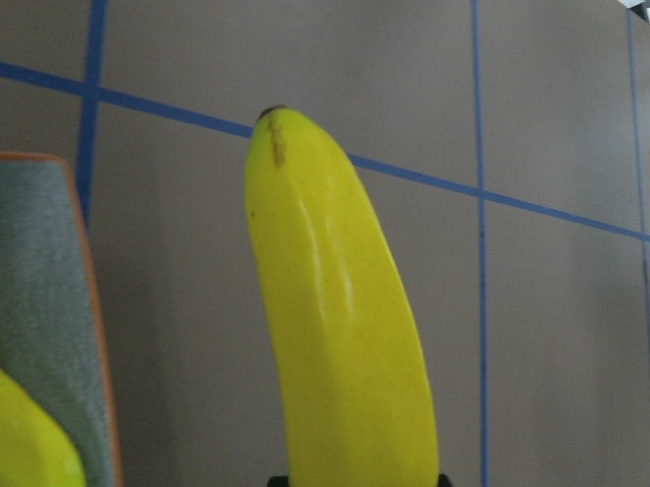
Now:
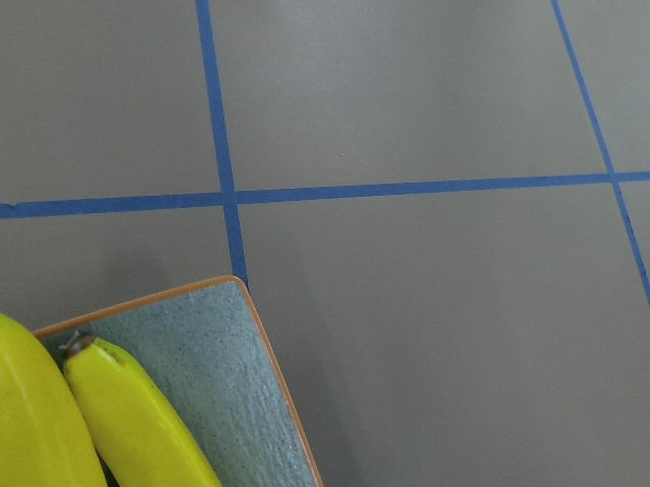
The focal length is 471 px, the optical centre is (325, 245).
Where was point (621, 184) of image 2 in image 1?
[485, 201]
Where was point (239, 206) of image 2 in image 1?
[99, 103]
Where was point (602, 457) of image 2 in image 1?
hidden
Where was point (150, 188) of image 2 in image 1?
[4, 52]
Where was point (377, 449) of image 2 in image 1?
[184, 378]
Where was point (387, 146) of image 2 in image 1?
[277, 96]
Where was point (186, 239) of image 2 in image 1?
[30, 118]
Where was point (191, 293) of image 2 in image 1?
[6, 161]
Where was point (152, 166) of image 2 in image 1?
[12, 31]
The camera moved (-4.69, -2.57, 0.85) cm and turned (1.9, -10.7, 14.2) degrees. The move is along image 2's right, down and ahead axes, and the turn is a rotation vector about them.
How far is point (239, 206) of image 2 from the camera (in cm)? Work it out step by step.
Same point in image 1: (99, 103)
Lens distortion: small
With the camera's turn undone = (99, 103) rotated by (-1.9, 10.7, -14.2) degrees = (177, 174)
Disparity in x = 177 - 239 = -62 px
Pixels from centre = 177 - 325 = -148 px
Depth = (focal length * move right - pixels from centre * move ahead) / disparity = (471 * (-4.69) - (-148) * 0.85) / (-62) = (-2208.99 - (-125.8)) / (-62) = -2083.19 / (-62) = 33.6 cm
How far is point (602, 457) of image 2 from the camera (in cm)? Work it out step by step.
Same point in image 1: hidden, so can't triangulate
Depth ~ 40.4 cm
